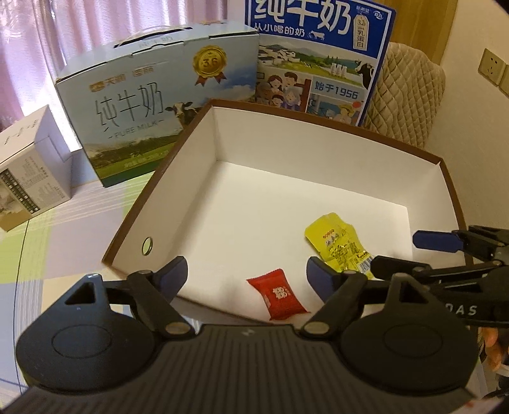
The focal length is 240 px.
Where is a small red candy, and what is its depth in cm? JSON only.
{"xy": [282, 298], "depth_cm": 23.6}
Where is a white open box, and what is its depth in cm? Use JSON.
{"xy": [254, 178], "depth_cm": 36.5}
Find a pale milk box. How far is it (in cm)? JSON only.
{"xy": [159, 102], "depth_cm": 28.3}
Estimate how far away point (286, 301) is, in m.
0.23
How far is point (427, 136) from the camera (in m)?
0.63
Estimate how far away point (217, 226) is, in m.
0.31
